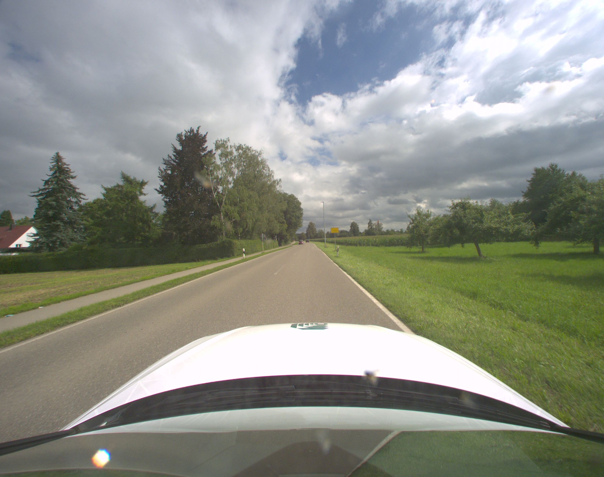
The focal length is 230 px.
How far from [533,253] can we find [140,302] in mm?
29194

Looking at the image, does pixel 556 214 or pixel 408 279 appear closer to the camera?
pixel 408 279

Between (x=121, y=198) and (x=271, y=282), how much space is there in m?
43.2

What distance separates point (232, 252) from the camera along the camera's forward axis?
3126 cm

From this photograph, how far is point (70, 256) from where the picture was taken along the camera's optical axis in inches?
1358

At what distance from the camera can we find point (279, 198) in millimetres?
65155

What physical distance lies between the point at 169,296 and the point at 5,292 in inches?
753

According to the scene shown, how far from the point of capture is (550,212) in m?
20.0

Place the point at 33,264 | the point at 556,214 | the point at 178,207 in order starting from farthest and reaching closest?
the point at 33,264 → the point at 178,207 → the point at 556,214

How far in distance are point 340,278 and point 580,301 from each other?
238 inches

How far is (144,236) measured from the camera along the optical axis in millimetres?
39955

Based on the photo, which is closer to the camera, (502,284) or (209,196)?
(502,284)

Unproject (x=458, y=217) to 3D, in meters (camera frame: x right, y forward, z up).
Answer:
(13.45, 20.00, 1.72)

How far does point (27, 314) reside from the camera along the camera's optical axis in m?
7.55

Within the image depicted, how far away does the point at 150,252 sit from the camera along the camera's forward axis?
1293 inches

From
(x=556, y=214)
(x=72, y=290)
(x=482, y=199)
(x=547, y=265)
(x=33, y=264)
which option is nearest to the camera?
(x=72, y=290)

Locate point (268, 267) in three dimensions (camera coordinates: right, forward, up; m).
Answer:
(-2.07, 12.55, -1.64)

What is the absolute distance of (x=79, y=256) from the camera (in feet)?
113

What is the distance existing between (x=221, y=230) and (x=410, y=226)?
30.5 metres

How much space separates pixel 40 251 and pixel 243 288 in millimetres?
59824

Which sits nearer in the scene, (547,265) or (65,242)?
(547,265)

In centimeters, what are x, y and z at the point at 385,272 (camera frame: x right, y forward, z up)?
(373, 1057, -164)

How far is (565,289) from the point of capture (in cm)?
619
